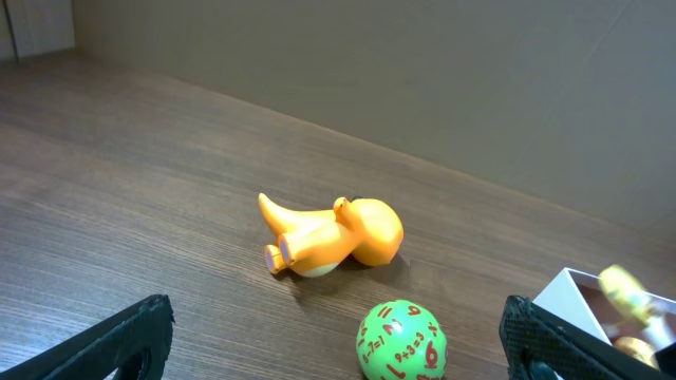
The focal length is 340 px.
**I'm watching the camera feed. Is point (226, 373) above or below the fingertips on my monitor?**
below

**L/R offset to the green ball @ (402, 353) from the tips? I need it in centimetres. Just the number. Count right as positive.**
+4

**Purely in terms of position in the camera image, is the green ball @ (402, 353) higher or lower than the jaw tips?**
lower

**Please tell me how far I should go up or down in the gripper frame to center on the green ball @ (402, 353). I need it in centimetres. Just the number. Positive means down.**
+12

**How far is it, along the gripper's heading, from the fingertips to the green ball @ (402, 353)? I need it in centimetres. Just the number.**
8

